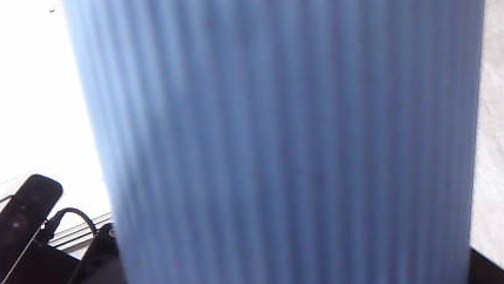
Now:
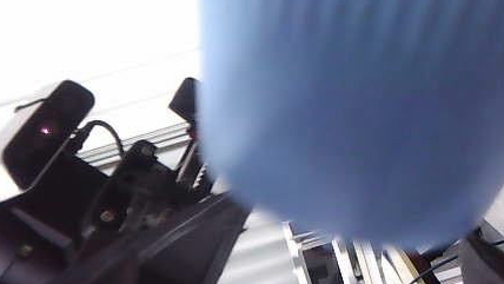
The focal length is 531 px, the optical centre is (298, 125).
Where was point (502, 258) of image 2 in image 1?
on the gripper
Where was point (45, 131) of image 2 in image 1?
[16, 225]
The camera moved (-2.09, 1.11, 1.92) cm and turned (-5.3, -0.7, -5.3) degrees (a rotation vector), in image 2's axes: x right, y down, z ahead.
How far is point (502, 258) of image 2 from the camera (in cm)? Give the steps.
In image 1: it moves with the camera, so can't triangulate
Depth by eye: about 11.1 cm
